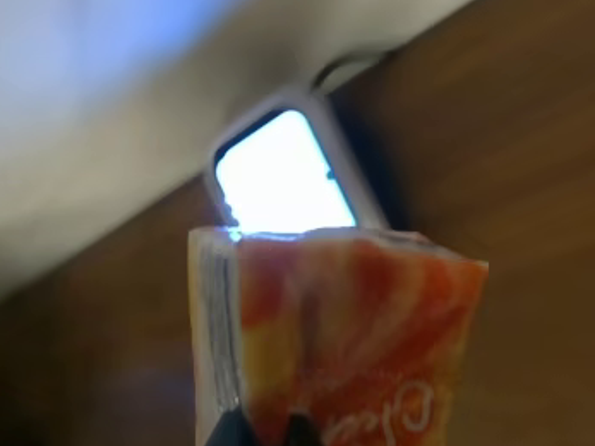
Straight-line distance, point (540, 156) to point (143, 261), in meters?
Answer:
Approximately 0.354 meters
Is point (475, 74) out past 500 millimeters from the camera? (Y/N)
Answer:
N
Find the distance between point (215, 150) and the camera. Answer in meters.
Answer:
Approximately 0.315 meters
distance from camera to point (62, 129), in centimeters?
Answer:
Approximately 36.0 centimeters
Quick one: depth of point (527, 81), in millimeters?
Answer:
Approximately 297 millimeters
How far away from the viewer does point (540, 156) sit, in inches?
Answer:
Approximately 11.4 inches
